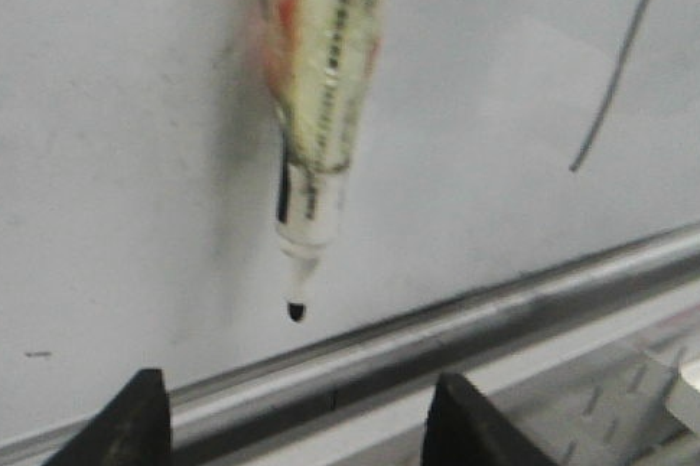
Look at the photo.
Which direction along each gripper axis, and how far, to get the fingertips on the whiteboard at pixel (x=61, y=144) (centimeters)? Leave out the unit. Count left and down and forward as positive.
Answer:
4.8, -3.5, 4.4
